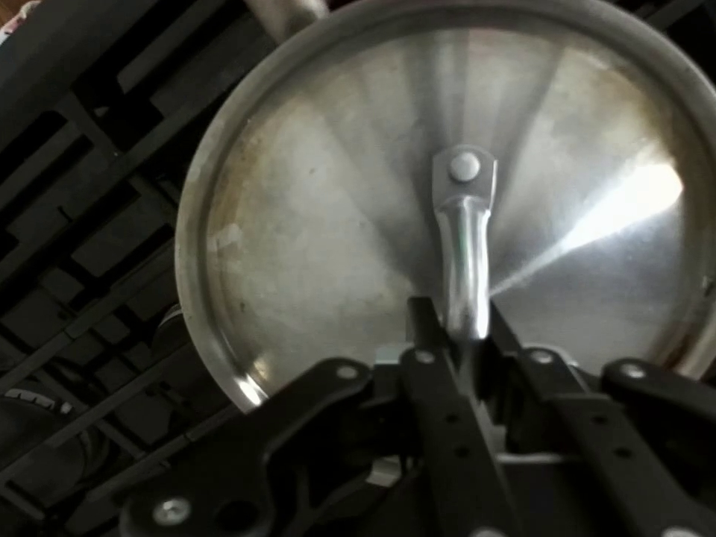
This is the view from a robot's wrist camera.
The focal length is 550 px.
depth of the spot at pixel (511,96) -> 0.169 m
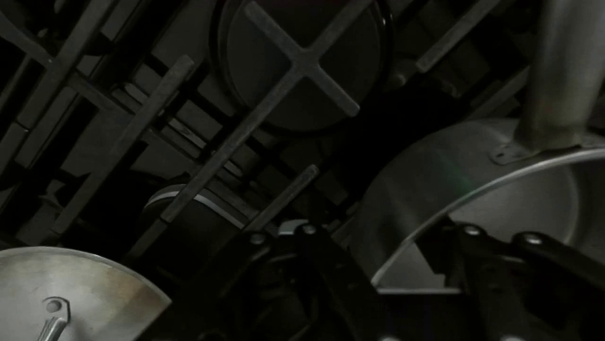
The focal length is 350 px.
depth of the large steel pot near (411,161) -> 0.181 m
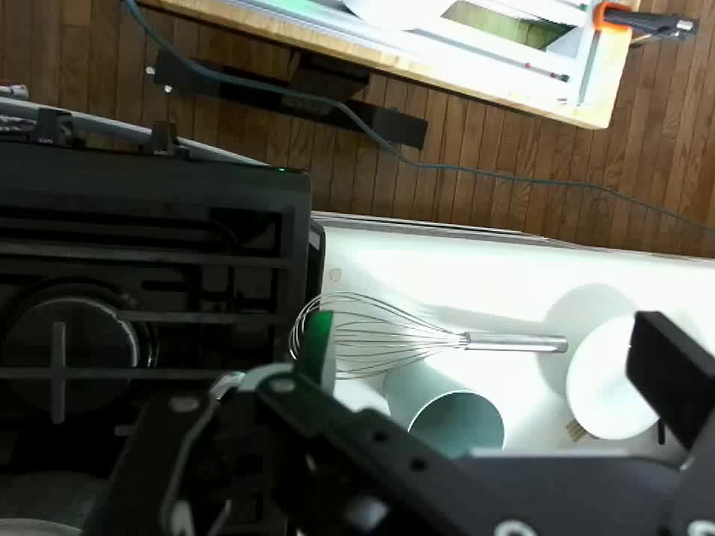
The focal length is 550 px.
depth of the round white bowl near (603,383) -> 0.574 m
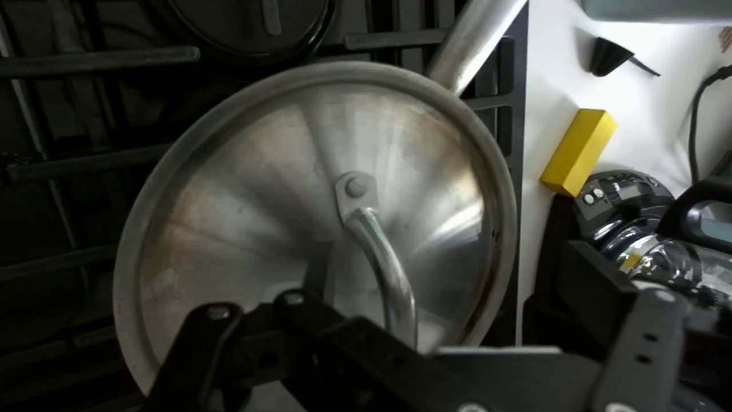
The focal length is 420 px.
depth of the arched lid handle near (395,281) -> 0.159 m
